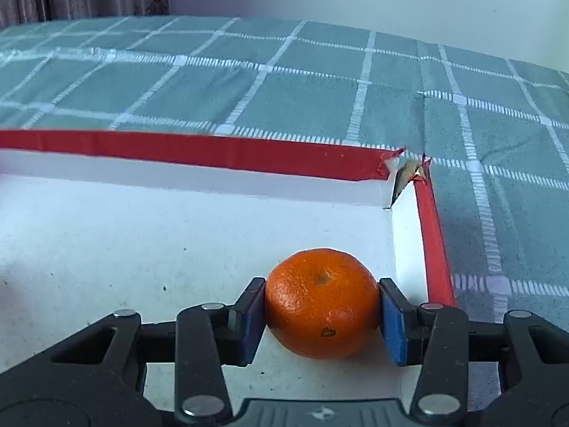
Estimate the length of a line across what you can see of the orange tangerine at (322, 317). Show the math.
True size: about 3.8 cm
Edge pixels: (322, 248), (322, 360)
Size in the image = 360 - 248 = 112 px
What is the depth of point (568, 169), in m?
0.284
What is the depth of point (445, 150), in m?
0.287
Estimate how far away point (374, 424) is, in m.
0.054
